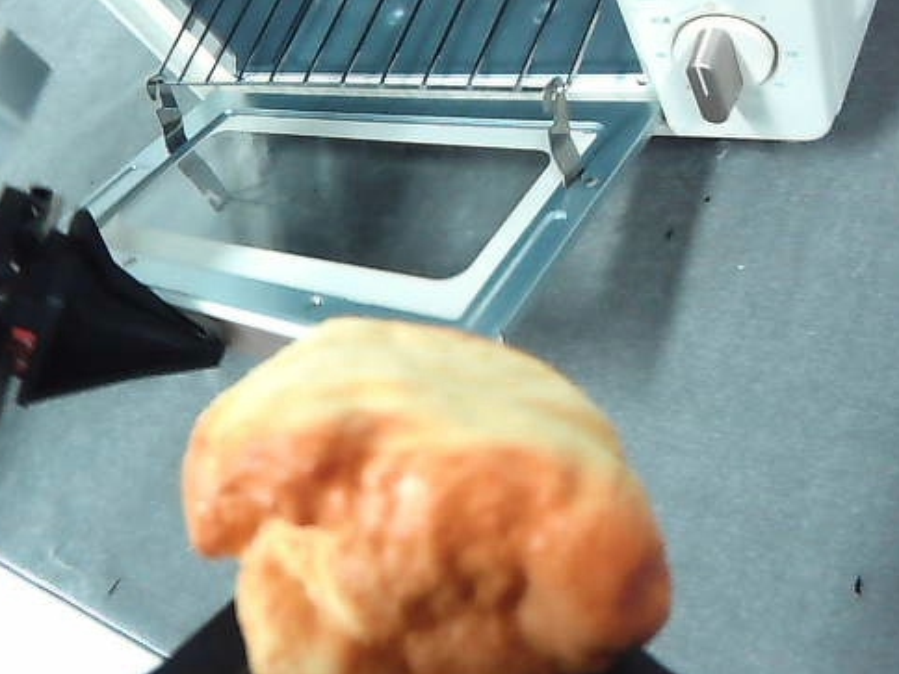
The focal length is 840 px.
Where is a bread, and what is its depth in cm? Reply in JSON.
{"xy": [426, 544], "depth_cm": 7.2}
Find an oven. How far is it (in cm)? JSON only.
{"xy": [537, 34], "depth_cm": 43.5}
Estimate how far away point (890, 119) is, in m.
0.345
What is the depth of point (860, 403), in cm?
30.7
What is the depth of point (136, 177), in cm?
51.5
